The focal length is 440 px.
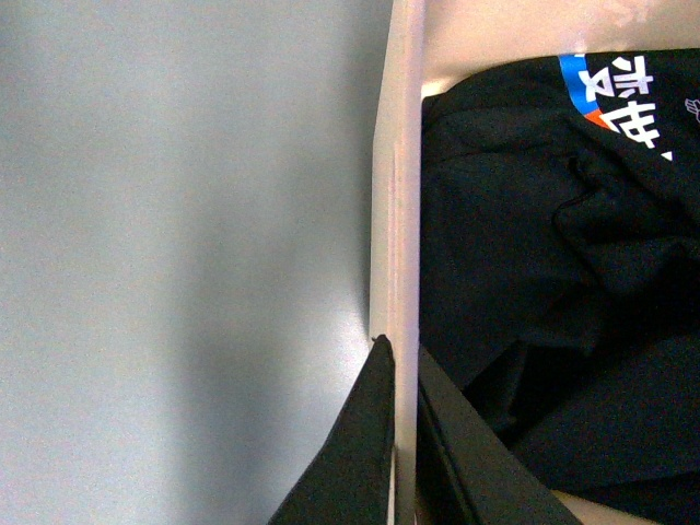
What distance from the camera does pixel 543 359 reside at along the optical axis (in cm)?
23.2

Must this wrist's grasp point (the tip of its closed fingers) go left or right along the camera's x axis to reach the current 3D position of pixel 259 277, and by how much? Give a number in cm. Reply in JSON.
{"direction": "left", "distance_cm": 7.0}

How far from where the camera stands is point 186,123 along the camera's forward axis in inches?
11.07

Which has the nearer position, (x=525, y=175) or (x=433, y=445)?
(x=433, y=445)

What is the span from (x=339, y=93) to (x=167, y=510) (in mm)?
310

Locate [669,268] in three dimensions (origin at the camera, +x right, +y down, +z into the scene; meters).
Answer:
(0.162, 0.000, 0.218)

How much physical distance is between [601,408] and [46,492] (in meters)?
0.358

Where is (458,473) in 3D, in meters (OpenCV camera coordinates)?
(0.016, 0.029, 0.062)

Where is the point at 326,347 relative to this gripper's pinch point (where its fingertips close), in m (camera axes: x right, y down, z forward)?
(-0.025, 0.034, 0.195)

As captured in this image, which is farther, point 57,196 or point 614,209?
point 57,196

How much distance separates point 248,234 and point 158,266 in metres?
0.065

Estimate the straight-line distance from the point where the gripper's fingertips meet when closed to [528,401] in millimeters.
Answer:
151

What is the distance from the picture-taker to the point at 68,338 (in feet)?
0.971

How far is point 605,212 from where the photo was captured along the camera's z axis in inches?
9.06

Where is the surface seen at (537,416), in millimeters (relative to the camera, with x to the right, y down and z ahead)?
(91, 70, 208)

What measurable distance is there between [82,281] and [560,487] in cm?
30.9

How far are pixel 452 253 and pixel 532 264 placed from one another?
47mm

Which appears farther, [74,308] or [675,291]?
[74,308]

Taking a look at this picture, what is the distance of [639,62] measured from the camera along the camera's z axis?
0.721 ft

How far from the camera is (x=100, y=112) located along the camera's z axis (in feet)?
0.921

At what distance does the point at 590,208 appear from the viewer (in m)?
0.231

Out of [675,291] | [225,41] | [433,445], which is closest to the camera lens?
[433,445]

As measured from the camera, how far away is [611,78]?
0.750 feet

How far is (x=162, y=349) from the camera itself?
0.976 ft

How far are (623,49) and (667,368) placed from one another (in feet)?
0.526

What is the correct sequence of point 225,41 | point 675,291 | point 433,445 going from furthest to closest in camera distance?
1. point 225,41
2. point 675,291
3. point 433,445

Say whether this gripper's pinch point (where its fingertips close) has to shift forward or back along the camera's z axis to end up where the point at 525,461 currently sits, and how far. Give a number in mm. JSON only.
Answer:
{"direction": "forward", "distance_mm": 106}
